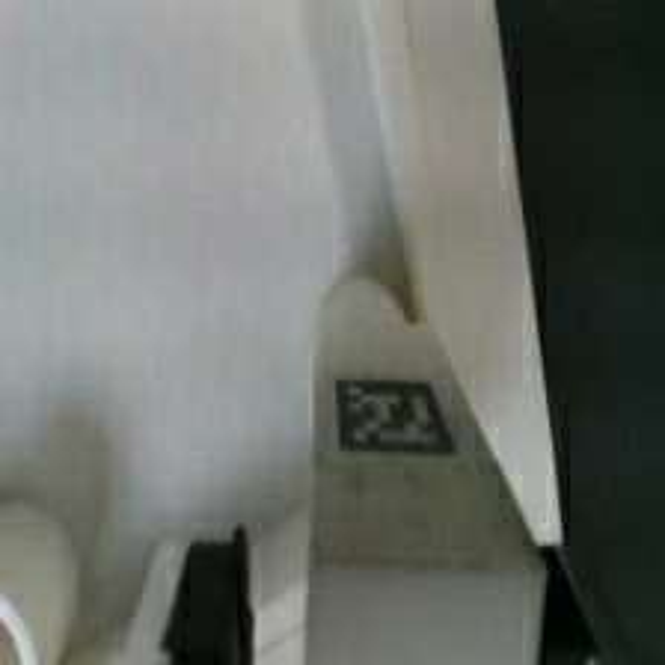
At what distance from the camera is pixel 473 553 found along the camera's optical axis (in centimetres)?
6.1

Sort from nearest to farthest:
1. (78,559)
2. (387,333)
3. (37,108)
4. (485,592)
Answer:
(485,592), (387,333), (37,108), (78,559)

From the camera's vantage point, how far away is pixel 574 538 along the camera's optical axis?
167 millimetres

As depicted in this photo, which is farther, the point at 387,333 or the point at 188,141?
the point at 188,141

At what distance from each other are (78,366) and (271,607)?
7.1 cm

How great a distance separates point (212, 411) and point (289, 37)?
68mm

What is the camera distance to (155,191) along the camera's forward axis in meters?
0.136

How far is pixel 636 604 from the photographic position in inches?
6.84

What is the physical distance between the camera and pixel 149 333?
0.142 m

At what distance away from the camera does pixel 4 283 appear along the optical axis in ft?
0.448

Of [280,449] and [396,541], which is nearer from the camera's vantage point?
[396,541]

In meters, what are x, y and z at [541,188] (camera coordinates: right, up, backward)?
(0.064, 0.024, -0.146)

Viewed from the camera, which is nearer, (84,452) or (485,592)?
(485,592)

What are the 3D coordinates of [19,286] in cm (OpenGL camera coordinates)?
(-9.3, 0.7, -13.7)

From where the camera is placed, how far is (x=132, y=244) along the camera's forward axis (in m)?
0.138

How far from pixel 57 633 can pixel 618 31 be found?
0.658 feet

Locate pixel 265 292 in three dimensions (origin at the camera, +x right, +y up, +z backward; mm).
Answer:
(-22, 6, -143)

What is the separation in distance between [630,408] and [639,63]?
0.210 feet

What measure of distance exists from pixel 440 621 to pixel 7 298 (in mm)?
137

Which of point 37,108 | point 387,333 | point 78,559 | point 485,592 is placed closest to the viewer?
point 485,592

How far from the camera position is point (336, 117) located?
0.137 meters

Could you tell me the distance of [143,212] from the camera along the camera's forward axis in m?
0.137

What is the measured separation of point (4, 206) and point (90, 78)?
3.3 centimetres
